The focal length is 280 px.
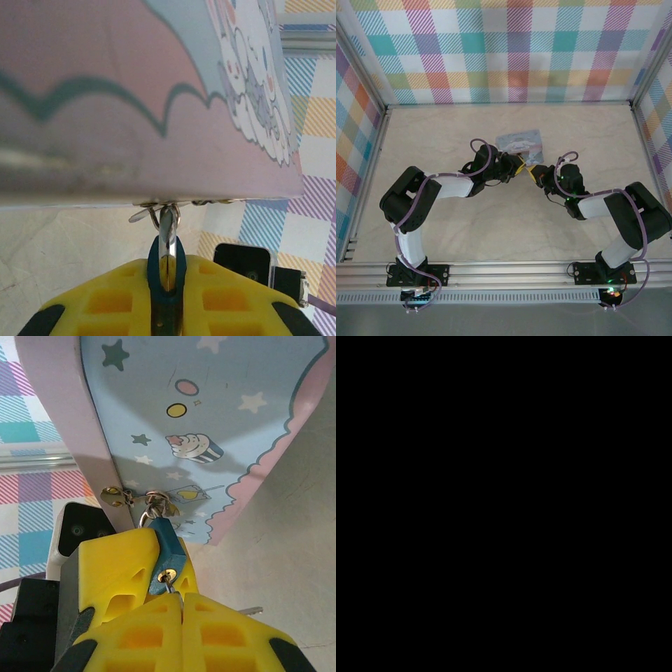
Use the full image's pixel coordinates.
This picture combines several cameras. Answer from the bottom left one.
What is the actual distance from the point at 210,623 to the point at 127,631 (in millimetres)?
22

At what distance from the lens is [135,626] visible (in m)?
0.072

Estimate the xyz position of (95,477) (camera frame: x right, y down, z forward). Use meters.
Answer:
(-0.030, -0.011, 0.116)

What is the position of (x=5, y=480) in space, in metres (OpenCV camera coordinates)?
(-0.456, -0.068, 0.782)

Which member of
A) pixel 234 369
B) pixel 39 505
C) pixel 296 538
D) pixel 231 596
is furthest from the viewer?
pixel 39 505

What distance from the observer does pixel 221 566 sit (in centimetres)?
30.2

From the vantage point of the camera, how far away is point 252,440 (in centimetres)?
8.6

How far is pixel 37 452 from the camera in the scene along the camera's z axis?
0.785 m

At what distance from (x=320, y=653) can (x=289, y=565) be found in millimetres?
56

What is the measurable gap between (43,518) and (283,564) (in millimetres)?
716

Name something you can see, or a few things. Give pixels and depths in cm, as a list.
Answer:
- key (170, 586): 11.5 cm

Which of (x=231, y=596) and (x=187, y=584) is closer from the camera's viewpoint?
(x=187, y=584)

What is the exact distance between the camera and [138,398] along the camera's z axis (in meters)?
0.076

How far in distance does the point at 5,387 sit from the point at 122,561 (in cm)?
58.8

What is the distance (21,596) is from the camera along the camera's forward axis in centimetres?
15.0

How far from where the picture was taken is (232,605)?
0.283m

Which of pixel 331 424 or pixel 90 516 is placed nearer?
pixel 331 424

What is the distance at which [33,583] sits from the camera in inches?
6.23
